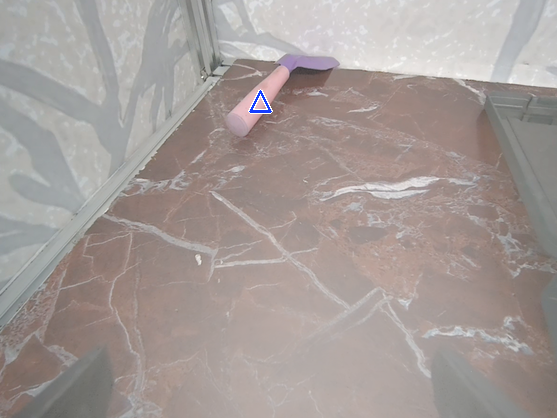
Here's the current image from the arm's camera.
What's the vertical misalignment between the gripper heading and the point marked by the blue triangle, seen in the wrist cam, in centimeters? 1.5 centimetres up
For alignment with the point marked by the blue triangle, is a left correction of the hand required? yes
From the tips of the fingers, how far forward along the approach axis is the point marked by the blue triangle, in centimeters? 26.3 centimetres
